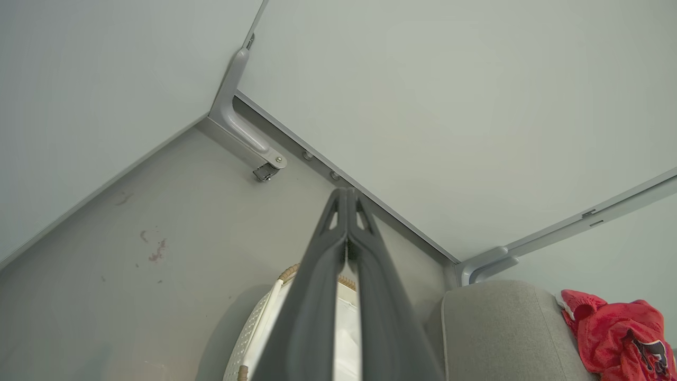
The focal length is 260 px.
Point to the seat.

(502, 333)

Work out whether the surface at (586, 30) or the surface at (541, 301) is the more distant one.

the surface at (541, 301)

